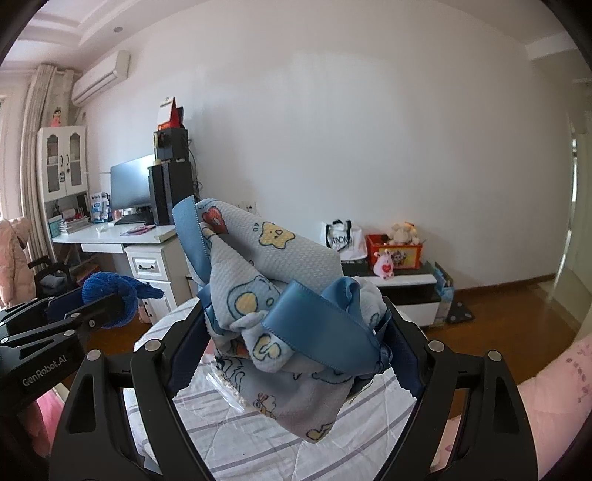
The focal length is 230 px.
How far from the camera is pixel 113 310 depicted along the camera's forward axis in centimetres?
11.7

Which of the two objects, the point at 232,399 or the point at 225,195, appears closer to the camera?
the point at 232,399

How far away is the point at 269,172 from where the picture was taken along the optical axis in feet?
4.640

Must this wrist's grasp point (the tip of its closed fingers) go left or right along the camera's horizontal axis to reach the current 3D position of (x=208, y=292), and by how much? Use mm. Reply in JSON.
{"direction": "left", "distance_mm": 36}

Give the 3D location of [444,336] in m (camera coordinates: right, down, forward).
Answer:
(1.014, 0.657, 1.185)

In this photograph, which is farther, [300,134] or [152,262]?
[300,134]

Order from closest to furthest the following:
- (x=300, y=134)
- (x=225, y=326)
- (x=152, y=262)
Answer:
1. (x=225, y=326)
2. (x=152, y=262)
3. (x=300, y=134)

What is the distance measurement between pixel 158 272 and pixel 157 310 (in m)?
0.298

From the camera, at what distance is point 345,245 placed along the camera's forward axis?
1357 mm

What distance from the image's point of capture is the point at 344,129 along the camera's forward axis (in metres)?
1.284

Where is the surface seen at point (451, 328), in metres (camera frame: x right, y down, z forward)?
(1.120, 0.634, 1.239)

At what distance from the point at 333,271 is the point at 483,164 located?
188.7cm

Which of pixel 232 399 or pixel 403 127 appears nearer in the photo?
pixel 232 399

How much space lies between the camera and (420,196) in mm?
1354

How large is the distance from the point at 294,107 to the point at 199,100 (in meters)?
0.684

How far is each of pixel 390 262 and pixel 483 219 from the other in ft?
3.234

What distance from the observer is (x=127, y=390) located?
0.242 meters

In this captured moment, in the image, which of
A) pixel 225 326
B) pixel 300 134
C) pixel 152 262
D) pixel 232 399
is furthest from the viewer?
pixel 300 134

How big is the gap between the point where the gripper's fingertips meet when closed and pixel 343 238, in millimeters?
1263

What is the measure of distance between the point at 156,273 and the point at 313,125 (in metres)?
1.276

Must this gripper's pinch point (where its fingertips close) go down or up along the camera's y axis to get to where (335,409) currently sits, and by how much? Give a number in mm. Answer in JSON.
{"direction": "down", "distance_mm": 30}

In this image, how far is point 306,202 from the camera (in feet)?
4.769

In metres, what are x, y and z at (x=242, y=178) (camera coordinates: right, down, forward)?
(-0.333, -0.396, 1.443)

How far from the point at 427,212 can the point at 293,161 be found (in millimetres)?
975

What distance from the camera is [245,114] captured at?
131.0 cm

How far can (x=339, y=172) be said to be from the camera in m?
1.372

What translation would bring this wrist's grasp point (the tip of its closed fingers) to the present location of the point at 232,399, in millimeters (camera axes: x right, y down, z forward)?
(-90, 198, 135)
